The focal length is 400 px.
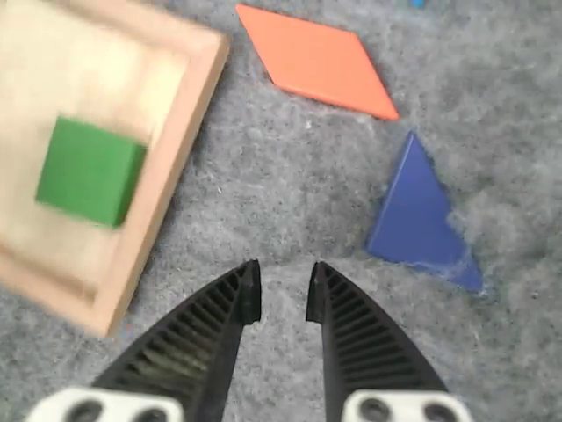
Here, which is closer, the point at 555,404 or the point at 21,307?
the point at 555,404

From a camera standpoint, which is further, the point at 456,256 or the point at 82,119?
the point at 82,119

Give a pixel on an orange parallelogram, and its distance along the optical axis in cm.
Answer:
(316, 57), 14.9 cm

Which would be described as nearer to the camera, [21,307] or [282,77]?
[282,77]

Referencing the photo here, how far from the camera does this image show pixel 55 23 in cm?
17.0

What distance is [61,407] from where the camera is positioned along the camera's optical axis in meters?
0.07

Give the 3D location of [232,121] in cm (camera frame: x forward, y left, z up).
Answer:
(16.2, 1.8, 3.4)

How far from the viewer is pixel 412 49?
151mm

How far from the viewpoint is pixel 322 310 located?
0.366ft

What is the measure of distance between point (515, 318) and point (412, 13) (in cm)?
12.1

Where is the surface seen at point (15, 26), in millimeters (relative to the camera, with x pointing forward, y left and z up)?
(172, 114, 78)

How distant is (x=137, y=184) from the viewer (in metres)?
0.17

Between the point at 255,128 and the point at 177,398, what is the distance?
0.11 metres

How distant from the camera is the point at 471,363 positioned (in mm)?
153

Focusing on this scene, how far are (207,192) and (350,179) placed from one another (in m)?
0.06

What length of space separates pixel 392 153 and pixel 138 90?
106mm

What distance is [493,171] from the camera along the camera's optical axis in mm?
149

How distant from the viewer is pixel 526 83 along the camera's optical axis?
0.15 m

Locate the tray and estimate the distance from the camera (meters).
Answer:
(190, 114), 0.156 meters

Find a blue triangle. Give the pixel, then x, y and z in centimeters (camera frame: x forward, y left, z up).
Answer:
(417, 215), at (14.8, -5.2, -0.3)
